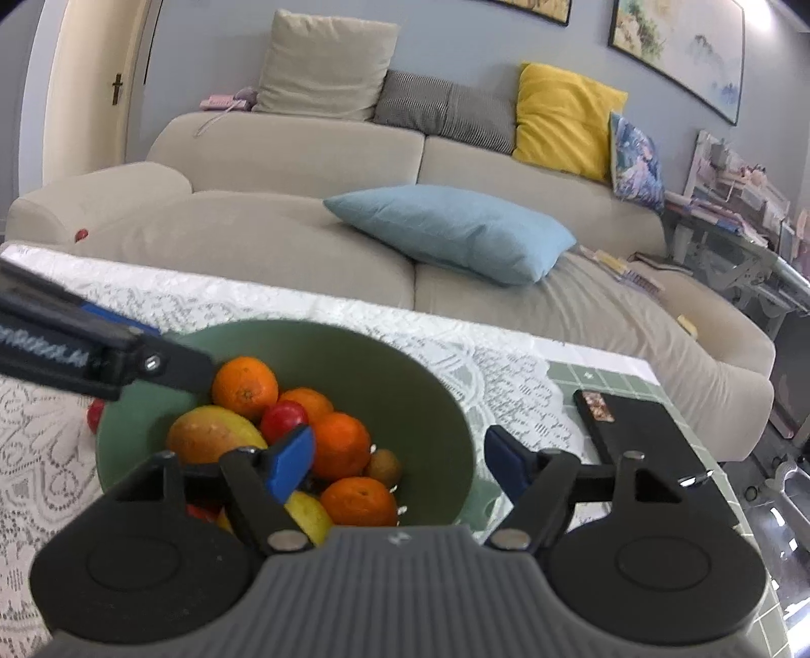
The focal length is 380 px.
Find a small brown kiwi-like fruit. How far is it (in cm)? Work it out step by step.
Position in the image: (383, 465)
Endpoints: (370, 458), (401, 476)
Size in the image = sqrt((401 - 370)^2 + (476 - 458)^2) = 36 px
Physical size: about 2.3 cm
Distance = focal length * physical size / size in the image = 380 * 2.3 / 36 = 24.3 cm
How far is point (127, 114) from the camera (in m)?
1.938
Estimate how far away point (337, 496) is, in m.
0.196
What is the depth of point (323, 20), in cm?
94.2
